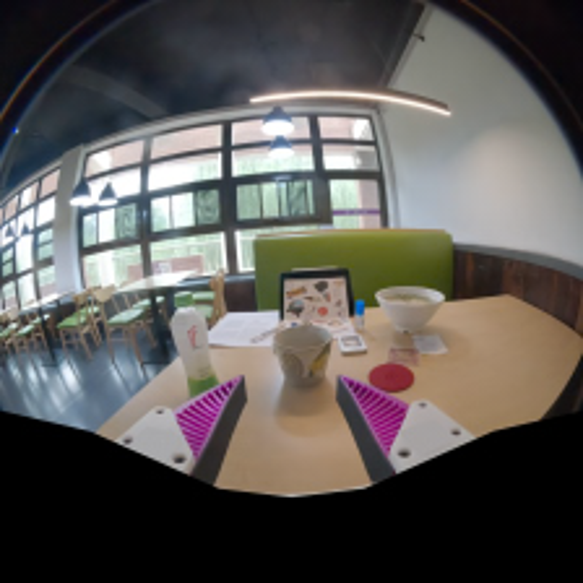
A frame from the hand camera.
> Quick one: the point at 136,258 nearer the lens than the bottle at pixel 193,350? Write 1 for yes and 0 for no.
0
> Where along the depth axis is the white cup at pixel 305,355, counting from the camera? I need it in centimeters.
around 36.0 centimeters
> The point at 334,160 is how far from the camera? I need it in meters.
around 2.972 meters
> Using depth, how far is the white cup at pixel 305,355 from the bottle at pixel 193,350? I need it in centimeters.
around 17.9 centimeters
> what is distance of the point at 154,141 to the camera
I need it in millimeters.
around 2523 millimeters
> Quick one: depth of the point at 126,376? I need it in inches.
around 67.1 inches
